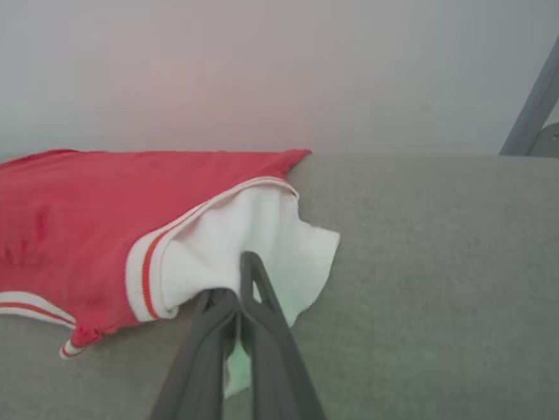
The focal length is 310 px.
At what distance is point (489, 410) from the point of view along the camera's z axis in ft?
0.575

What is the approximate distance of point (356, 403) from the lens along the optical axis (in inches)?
6.89

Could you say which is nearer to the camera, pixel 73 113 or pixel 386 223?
pixel 386 223

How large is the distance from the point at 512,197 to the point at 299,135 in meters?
0.245

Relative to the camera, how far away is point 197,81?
0.378m

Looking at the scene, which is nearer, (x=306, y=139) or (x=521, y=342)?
(x=521, y=342)

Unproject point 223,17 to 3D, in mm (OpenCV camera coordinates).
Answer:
(-59, -205, 326)

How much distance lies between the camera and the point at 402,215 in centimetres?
26.3

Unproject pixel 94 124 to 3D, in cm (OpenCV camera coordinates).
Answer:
(-27.1, -12.7, 42.6)

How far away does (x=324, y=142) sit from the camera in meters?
0.448

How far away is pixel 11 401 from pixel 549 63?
58.0 centimetres

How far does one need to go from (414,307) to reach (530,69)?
0.338 meters

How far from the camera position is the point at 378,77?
1.246ft

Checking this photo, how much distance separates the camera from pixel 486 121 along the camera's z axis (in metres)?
0.426

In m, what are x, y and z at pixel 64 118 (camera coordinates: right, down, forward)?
(-0.316, -0.136, 0.419)

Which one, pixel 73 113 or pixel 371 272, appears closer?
pixel 371 272

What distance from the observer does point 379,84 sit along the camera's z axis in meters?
0.386

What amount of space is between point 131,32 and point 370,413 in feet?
1.340

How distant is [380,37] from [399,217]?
0.206 meters

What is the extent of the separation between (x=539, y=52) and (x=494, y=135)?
0.106m

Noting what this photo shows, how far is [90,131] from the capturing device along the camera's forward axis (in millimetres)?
437
